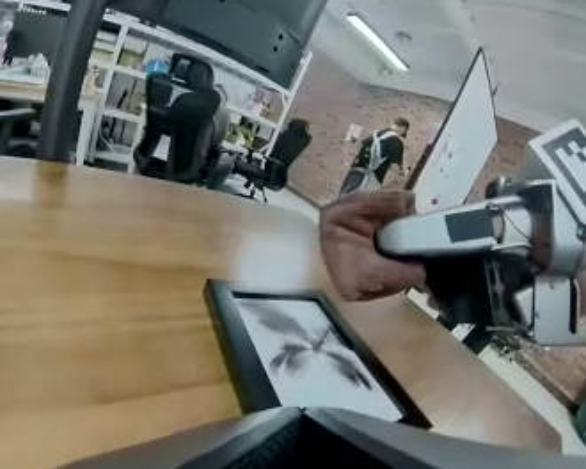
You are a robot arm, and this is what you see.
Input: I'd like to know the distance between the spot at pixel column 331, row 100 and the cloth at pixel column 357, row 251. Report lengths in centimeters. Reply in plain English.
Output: A straight line from the spot at pixel column 331, row 100 to the cloth at pixel column 357, row 251 would be 505.7 cm long.
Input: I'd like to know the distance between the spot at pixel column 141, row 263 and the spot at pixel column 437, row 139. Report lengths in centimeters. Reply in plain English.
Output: A straight line from the spot at pixel column 141, row 263 to the spot at pixel column 437, row 139 would be 132.9 cm long.
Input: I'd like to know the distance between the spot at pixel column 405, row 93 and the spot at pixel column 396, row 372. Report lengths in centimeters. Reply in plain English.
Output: A straight line from the spot at pixel column 405, row 93 to the spot at pixel column 396, row 372 would be 447.2 cm long.
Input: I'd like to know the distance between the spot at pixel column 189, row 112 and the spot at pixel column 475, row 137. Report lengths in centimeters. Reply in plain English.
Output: A straight line from the spot at pixel column 189, row 112 to the spot at pixel column 475, row 137 would be 177.9 cm long.
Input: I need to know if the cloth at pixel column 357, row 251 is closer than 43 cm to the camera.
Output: Yes
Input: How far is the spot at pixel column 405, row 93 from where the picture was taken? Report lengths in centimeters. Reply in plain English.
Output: Along the camera's viewing axis, the spot at pixel column 405, row 93 is 371.6 cm out.
